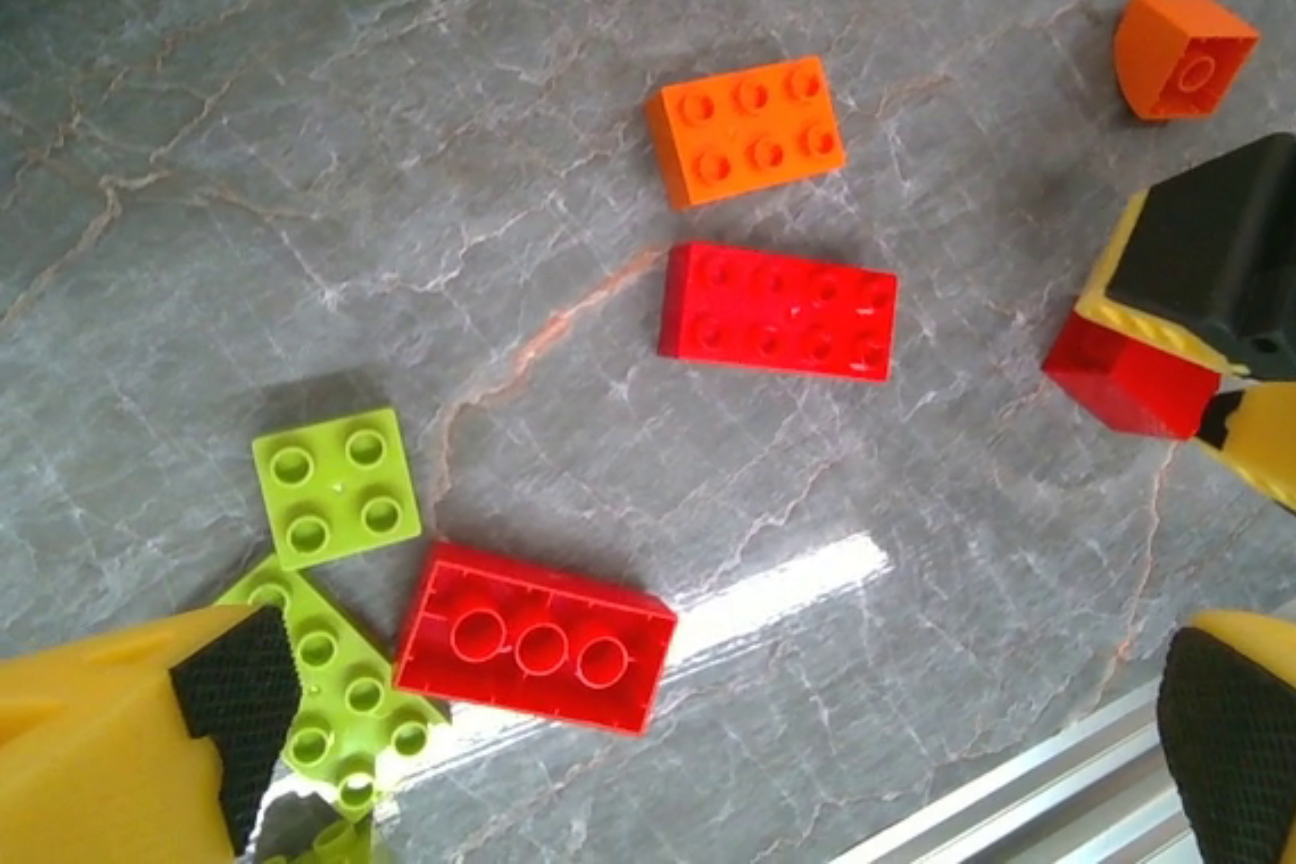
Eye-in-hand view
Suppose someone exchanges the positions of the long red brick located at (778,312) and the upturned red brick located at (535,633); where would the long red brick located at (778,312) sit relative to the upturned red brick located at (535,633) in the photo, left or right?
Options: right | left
left
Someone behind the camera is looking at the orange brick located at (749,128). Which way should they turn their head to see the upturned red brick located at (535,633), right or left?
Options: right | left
left
